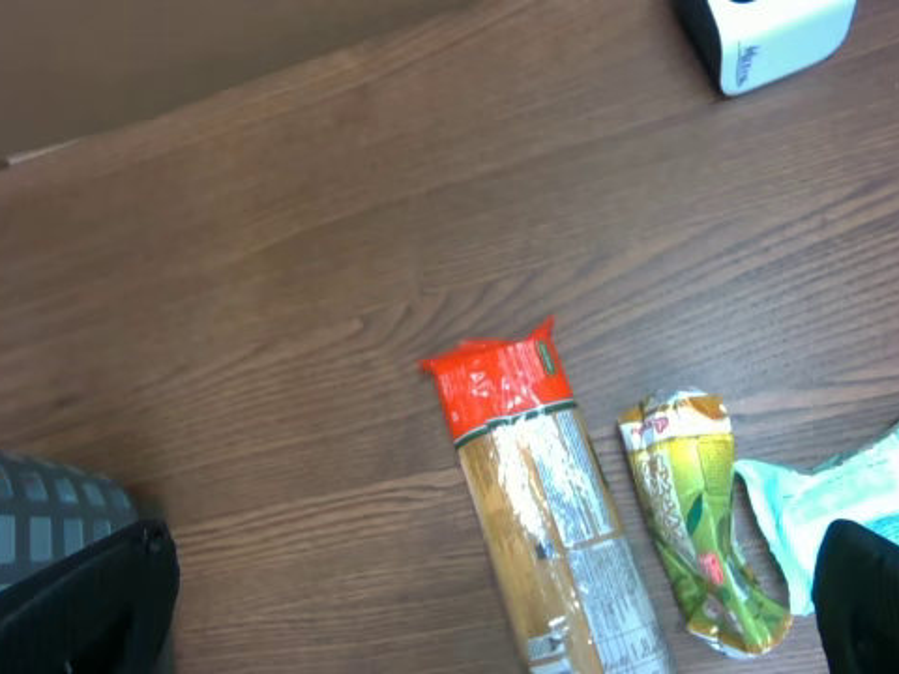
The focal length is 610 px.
Query: In the tool frame, what's the up-or-down component of the offset to the long pasta packet at pixel (577, 600) from the tool axis?
Result: down by 20.3 cm
Query: Tell me the distance from the viewpoint to the long pasta packet at pixel (577, 600).
Result: 33.3 cm
Query: Do I correct left or right to get aligned with the long pasta packet at pixel (577, 600)?
Result: right
